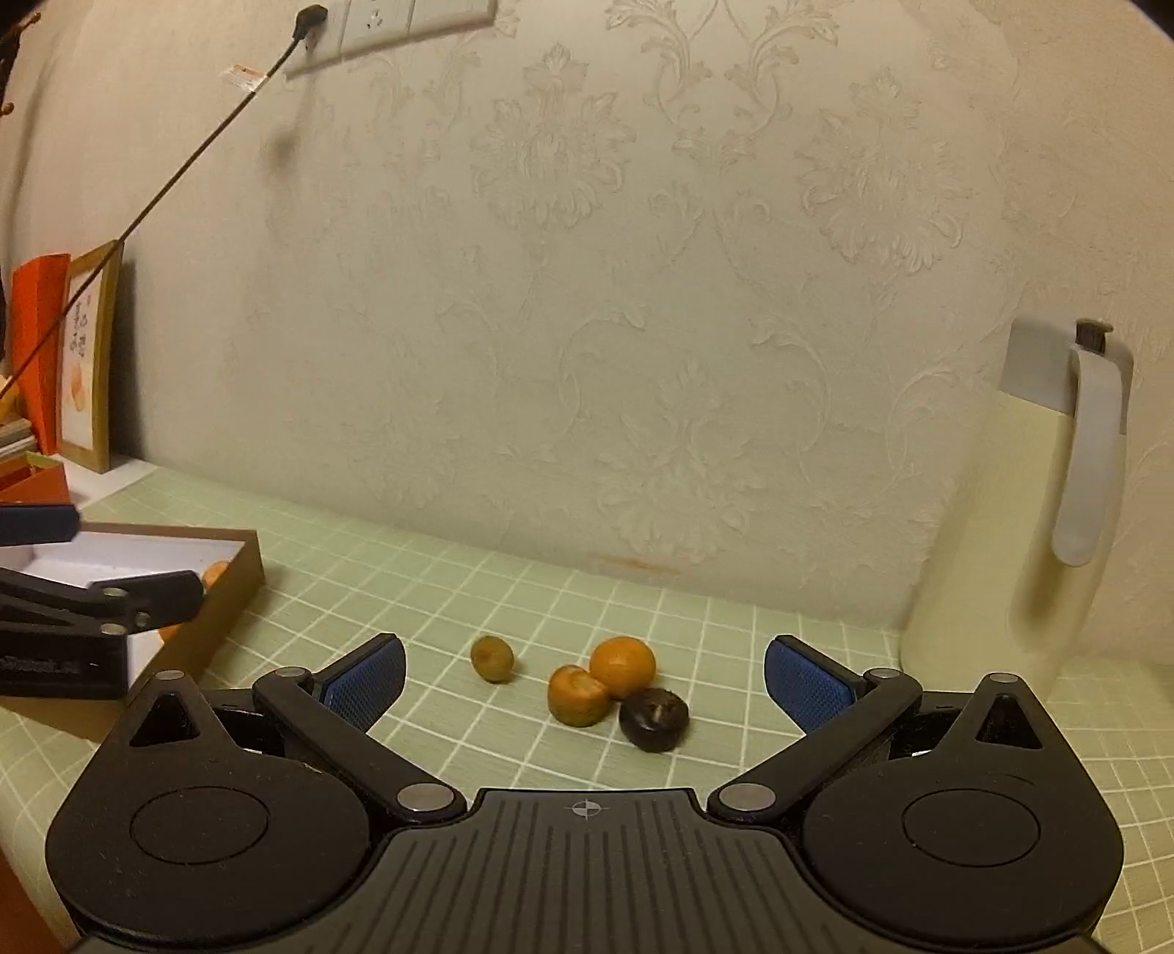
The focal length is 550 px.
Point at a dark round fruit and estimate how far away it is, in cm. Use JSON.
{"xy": [654, 720], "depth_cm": 28.0}
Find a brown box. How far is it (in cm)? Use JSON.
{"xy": [233, 587], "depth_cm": 34.2}
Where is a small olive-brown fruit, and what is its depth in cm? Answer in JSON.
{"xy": [491, 658], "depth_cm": 32.1}
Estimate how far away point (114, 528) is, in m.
0.36
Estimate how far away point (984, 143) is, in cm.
26.8
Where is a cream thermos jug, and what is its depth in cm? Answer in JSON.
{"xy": [1028, 543], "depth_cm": 24.3}
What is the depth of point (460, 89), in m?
0.37
